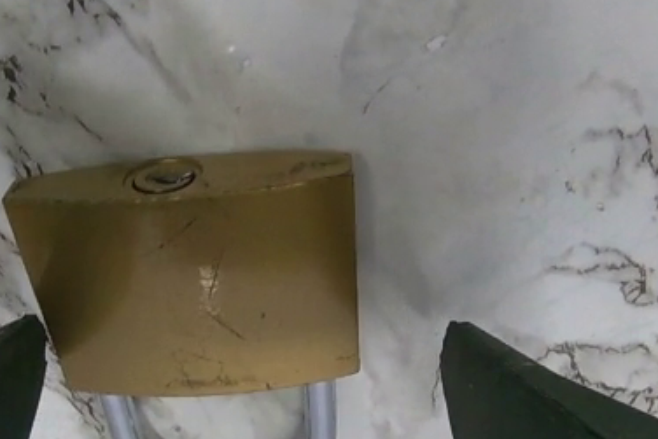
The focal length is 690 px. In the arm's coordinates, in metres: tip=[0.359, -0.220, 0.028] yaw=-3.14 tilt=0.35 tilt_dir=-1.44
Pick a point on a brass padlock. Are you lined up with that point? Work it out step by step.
Brass padlock: pixel (188, 273)
Going straight down, the gripper lands at: (243, 341)
Error right in the picture ≈ -0.010 m
Error up in the picture ≈ 0.021 m
Picture right, in the arm's axes = (cos(yaw), sin(yaw)) = (cos(-3.14), sin(-3.14)) = (-1.000, -0.002)
Picture up, in the arm's axes = (-sin(yaw), cos(yaw)) = (0.002, -1.000)
Move = error right * picture right + error up * picture up = -0.010 * (-1.000, -0.002) + 0.021 * (0.002, -1.000) = (0.010, -0.021) m
Target = tip + move = (0.359, -0.220) + (0.010, -0.021) = (0.369, -0.241) m
Length of the move = sqrt(0.010^2 + (-0.021)^2) = 0.023 m
Lined up (within 0.02 m)? 0.023 >= 0.02, so no
